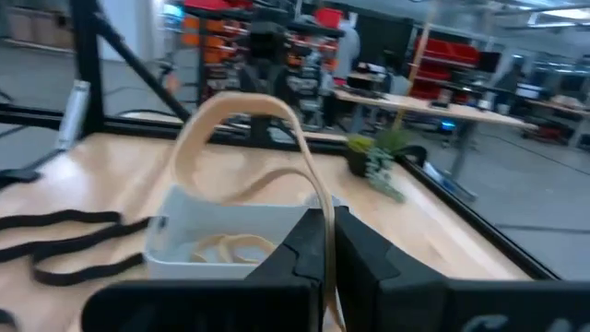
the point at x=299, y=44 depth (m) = 2.05
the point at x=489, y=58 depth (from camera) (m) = 3.49
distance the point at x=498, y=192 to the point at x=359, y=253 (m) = 3.47
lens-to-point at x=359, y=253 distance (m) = 0.07
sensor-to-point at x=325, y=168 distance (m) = 0.65
